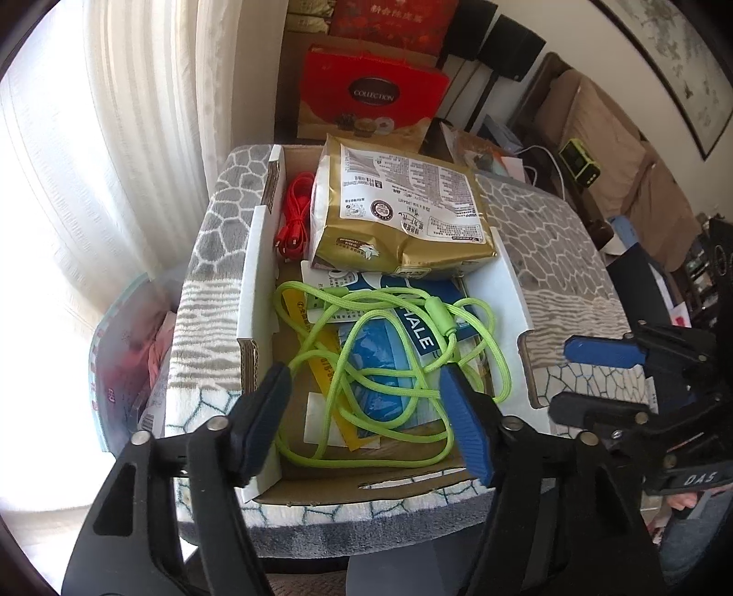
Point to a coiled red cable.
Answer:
(293, 206)

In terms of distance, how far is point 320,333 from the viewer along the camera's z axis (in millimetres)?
191

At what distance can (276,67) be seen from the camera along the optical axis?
0.36 meters

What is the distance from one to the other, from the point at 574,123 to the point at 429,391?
1.12 metres

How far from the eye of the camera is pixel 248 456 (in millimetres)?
62

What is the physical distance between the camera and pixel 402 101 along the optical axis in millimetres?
542

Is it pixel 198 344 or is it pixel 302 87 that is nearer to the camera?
pixel 198 344

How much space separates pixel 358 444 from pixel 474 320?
0.373ft

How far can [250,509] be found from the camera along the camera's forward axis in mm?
130

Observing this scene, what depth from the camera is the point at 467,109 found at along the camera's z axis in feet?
2.98

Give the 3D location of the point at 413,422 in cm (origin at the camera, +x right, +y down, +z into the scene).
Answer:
(3.4, 8.7, 17.6)

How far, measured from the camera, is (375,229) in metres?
0.17

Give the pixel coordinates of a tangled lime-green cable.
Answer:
(380, 348)

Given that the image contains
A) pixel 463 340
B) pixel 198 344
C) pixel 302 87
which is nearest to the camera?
pixel 198 344

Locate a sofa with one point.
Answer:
[609,137]

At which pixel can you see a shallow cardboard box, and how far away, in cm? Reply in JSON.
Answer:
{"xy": [249, 274], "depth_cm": 14.6}

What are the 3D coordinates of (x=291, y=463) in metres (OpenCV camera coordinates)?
(-0.046, 0.106, 0.151)

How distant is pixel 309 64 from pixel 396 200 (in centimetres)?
49.5

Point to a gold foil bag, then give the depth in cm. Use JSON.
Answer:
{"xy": [398, 206], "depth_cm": 18.3}

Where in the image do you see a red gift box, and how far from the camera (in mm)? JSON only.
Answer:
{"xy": [371, 96], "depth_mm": 523}

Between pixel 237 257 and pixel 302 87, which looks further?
pixel 302 87

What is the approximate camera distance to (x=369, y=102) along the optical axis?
0.54 meters

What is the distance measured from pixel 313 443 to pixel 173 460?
0.387 feet
